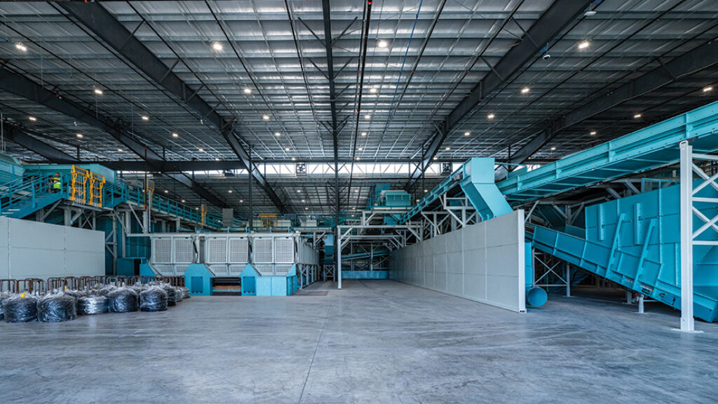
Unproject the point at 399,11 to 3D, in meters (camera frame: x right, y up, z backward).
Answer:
(1.37, 6.47, -13.05)

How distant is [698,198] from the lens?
8969 mm

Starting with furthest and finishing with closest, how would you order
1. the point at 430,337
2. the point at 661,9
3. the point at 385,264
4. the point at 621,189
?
the point at 385,264 > the point at 621,189 > the point at 661,9 > the point at 430,337

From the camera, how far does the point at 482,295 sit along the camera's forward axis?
1473 centimetres

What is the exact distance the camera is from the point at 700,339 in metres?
7.92

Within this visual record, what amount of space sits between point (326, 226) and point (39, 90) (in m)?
21.7

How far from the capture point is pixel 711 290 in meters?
10.1

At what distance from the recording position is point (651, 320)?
10531 millimetres

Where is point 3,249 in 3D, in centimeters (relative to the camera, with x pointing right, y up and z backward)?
(-1270, -169, -1373)

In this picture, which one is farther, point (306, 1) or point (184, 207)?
point (184, 207)

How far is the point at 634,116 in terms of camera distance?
859 inches

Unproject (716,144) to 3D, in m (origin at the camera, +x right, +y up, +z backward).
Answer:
(8.55, 1.38, -9.17)

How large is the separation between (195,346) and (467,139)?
23.6 m

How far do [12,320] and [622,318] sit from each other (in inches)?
673

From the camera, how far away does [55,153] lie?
86.4ft

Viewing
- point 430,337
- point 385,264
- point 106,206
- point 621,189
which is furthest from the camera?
point 385,264

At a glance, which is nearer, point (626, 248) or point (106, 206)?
point (626, 248)

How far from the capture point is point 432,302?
1525 centimetres

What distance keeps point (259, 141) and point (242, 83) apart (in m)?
9.31

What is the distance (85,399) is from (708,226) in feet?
40.7

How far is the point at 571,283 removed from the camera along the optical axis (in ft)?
61.8

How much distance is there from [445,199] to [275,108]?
34.6ft

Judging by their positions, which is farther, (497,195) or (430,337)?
(497,195)
